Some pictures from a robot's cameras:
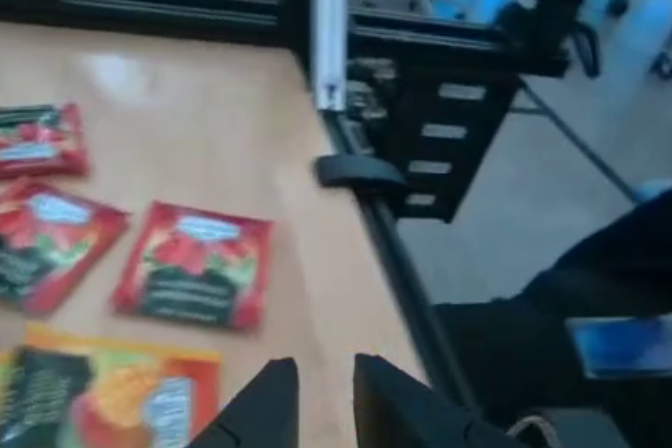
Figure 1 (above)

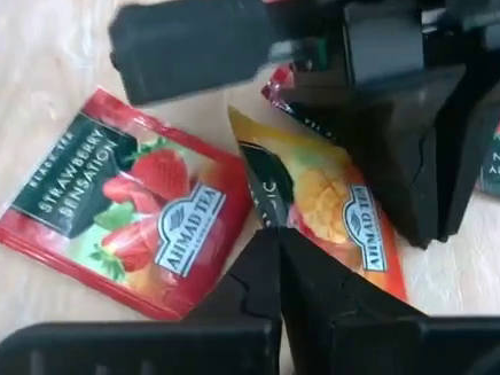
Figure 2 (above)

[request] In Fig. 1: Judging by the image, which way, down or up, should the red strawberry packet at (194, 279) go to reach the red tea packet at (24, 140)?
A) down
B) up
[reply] B) up
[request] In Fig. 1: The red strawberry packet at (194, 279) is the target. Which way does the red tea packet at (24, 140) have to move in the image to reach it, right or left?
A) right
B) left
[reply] A) right
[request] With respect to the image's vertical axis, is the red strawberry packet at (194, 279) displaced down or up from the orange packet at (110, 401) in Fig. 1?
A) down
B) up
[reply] B) up
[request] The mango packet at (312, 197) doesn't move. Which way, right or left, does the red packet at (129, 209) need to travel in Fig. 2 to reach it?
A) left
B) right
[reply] B) right
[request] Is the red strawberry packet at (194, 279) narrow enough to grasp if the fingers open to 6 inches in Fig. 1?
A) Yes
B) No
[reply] A) Yes
